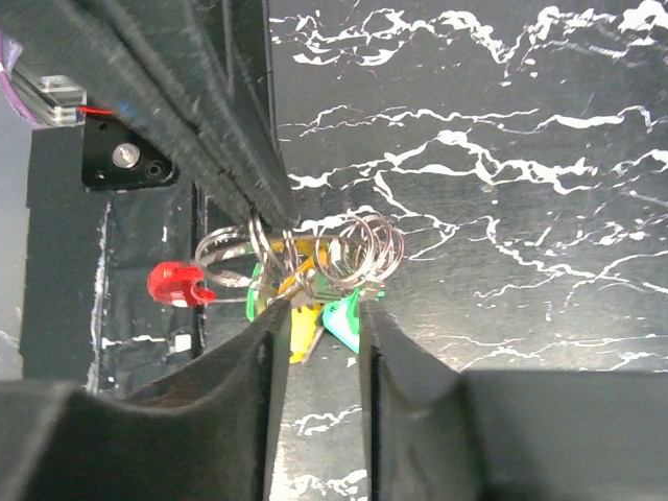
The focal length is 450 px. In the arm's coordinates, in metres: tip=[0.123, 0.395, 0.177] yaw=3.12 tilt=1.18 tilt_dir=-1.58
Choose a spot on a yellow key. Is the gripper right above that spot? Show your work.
Yellow key: pixel (304, 339)
Going straight down, the gripper lands at: (339, 352)
Gap right in the picture ≈ -0.021 m
Gap up in the picture ≈ 0.007 m
Picture right, in the arm's axes = (cos(yaw), sin(yaw)) = (cos(3.12), sin(3.12)) = (-1.000, 0.022)
Picture up, in the arm's axes = (-sin(yaw), cos(yaw)) = (-0.022, -1.000)
Move = gap right × picture right + gap up × picture up = -0.021 × (-1.000, 0.022) + 0.007 × (-0.022, -1.000) = (0.021, -0.007) m
Goal = tip + move = (0.123, 0.395) + (0.021, -0.007) = (0.144, 0.388) m
Length of the move = √(0.021² + (-0.007)²) = 0.022 m
Lined up (within 0.02 m)? 0.022 ≥ 0.02, so no
